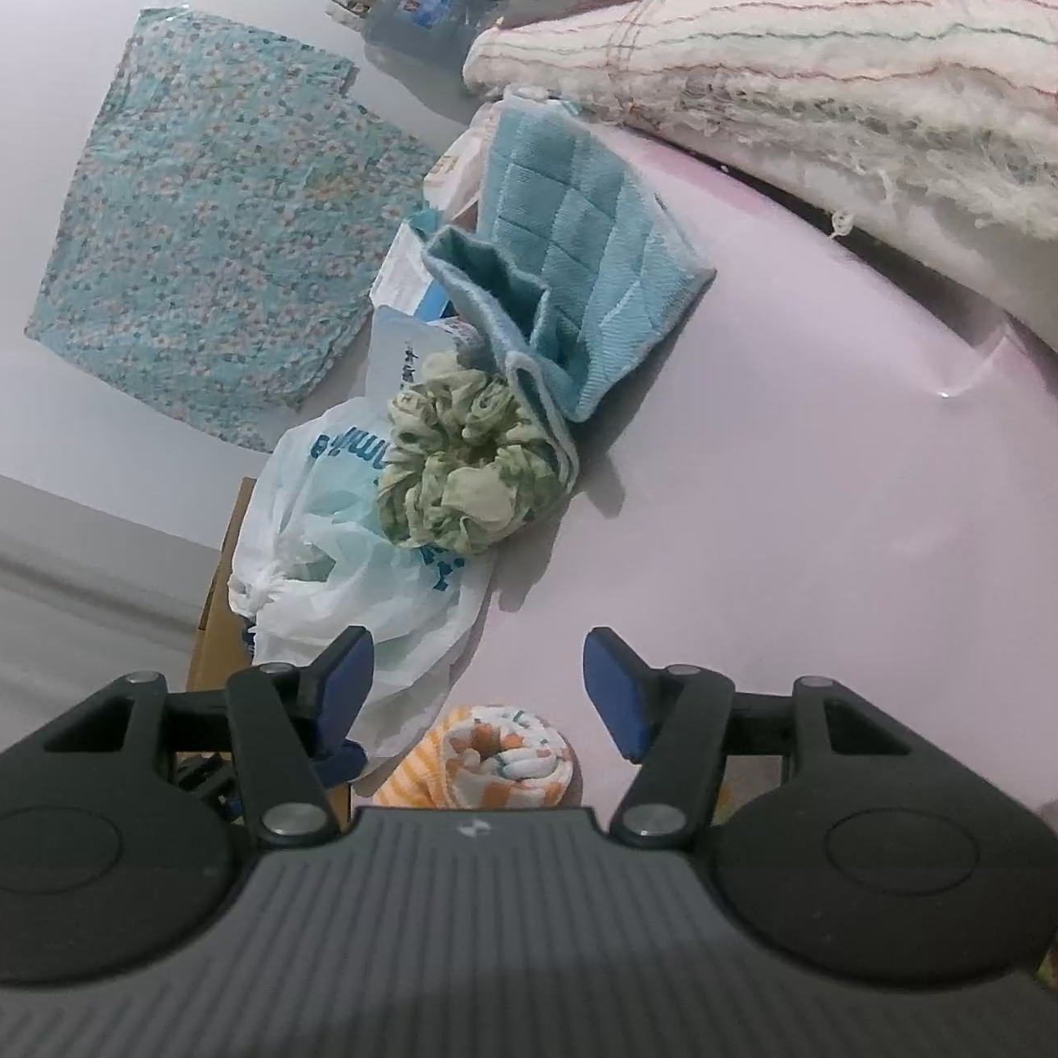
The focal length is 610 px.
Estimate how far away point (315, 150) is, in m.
1.577
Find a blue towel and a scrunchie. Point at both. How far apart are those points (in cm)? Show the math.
Blue towel: at (573, 270), depth ≈ 23.1 cm
Scrunchie: at (467, 466), depth ≈ 23.9 cm
Offset across the image ≈ 8.9 cm
Depth offset = 23.9 − 23.1 = 0.8 cm
Distance = √(offset across the image² + depth offset²) = √(8.9² + 0.8²) = 8.9 cm
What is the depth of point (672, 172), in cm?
21.8
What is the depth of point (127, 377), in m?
1.878
